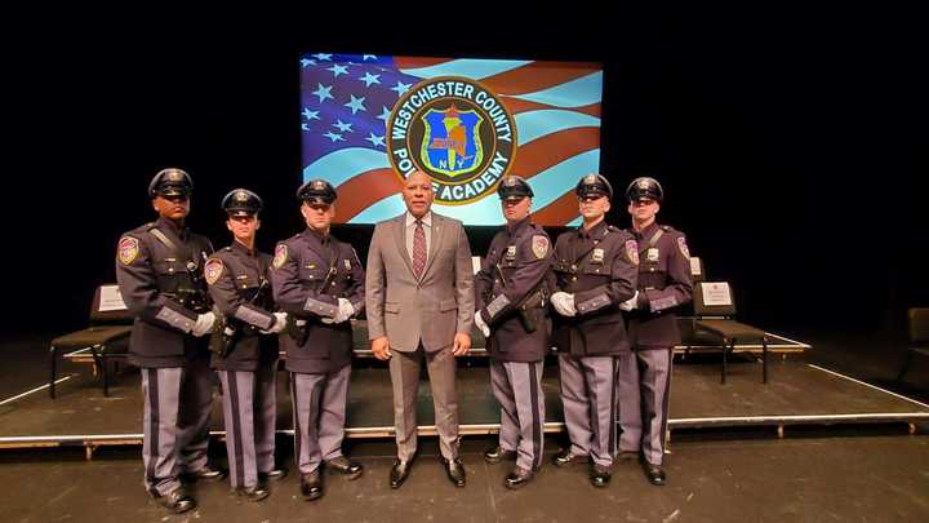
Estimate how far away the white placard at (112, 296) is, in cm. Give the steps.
Endpoints: (97, 307), (127, 307)
True size ≈ 27.4 cm
Size in the image = 127 − 97 = 30 px
Focal length ≈ 420 px
Depth = focal length × true size / size in the image = 420 × 27.4 / 30 = 383.6 cm
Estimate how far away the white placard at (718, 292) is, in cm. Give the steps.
Endpoints: (701, 293), (731, 293)
True size ≈ 30.6 cm
Size in the image = 731 − 701 = 30 px
Depth = focal length × true size / size in the image = 420 × 30.6 / 30 = 428.4 cm
